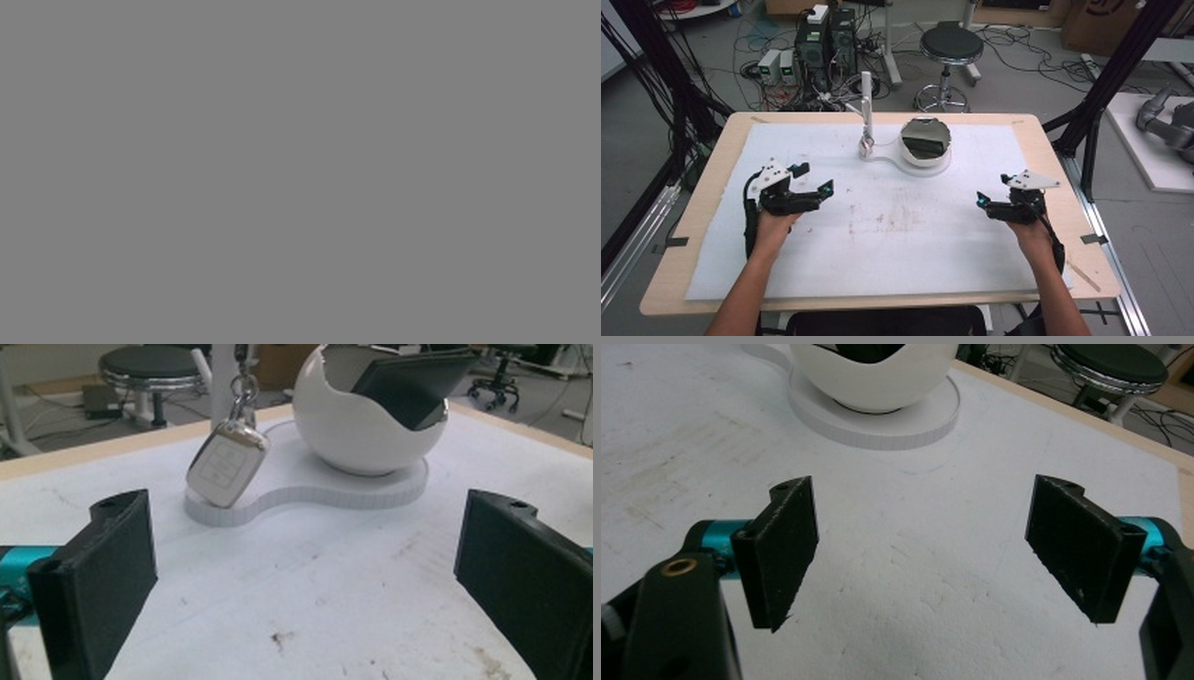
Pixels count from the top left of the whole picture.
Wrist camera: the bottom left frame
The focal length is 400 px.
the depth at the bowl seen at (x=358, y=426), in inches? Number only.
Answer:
12.0
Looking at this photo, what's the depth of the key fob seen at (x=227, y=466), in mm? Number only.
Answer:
265
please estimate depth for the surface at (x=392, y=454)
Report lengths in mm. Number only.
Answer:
322
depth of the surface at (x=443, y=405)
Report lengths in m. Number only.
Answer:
0.345
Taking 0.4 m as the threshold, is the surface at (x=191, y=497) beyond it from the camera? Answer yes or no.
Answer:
no
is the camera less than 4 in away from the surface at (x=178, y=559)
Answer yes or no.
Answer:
no
